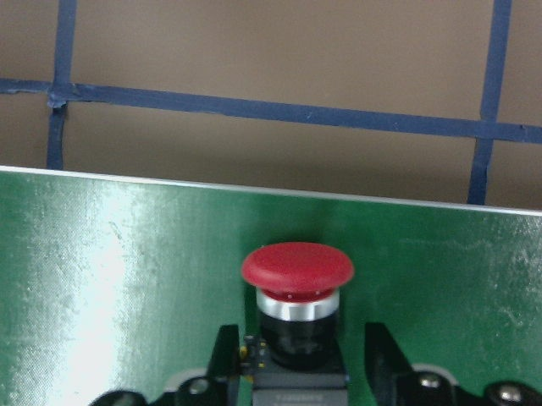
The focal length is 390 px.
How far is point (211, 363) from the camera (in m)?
0.125
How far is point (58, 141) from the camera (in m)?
0.228
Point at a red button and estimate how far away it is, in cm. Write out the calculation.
Pixel: (290, 271)
Endpoints: (242, 271), (352, 271)
Size in the image = 352 - 242 = 110 px
True size ~ 4.0 cm
Distance from the camera = focal length * true size / size in the image = 390 * 4.0 / 110 = 14.2 cm
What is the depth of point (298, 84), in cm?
22.3
